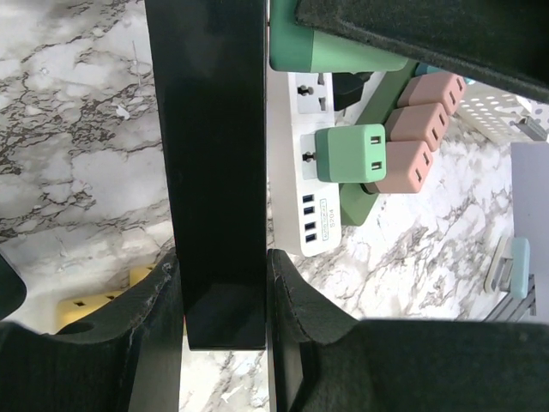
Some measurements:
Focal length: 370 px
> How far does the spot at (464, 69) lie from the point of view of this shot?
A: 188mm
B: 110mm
B
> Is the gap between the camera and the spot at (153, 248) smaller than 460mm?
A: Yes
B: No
A
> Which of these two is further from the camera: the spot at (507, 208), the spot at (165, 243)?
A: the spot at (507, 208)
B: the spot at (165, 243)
A
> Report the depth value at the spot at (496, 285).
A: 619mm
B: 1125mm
A
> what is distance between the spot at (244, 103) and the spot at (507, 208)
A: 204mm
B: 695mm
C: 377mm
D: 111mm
B
